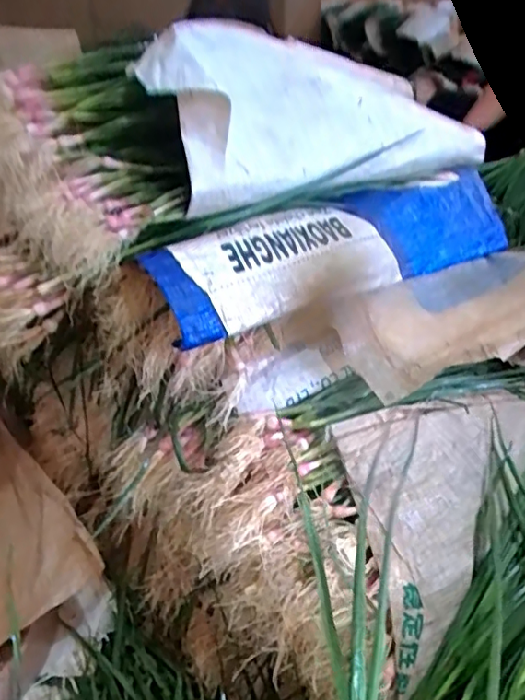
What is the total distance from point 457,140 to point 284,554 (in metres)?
0.616

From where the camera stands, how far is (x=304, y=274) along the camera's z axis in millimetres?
625

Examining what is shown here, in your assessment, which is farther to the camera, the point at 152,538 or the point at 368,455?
the point at 152,538

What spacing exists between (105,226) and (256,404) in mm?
248

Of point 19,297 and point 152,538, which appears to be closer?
point 19,297

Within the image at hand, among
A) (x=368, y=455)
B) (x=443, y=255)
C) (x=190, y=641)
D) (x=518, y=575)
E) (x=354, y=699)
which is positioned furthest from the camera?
(x=443, y=255)

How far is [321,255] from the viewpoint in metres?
0.637

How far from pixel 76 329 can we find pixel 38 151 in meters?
0.230

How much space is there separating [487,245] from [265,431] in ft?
1.403

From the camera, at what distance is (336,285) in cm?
64.2

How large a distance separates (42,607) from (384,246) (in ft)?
1.823

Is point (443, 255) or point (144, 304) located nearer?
point (144, 304)

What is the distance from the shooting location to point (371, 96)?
71.9 centimetres

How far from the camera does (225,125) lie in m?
0.581

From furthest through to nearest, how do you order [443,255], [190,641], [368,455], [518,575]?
[443,255], [190,641], [368,455], [518,575]

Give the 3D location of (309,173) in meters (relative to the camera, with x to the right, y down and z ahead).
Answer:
(0.055, -0.210, 0.667)

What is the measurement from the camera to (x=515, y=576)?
480 mm

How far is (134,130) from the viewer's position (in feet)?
2.107

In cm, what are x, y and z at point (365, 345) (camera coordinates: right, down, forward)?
(11.7, -0.5, 63.8)

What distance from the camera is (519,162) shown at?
3.865 ft

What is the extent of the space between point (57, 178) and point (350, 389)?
1.335 feet

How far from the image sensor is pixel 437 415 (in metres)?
0.608

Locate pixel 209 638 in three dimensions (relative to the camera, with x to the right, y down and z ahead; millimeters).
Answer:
(-58, 315, 612)
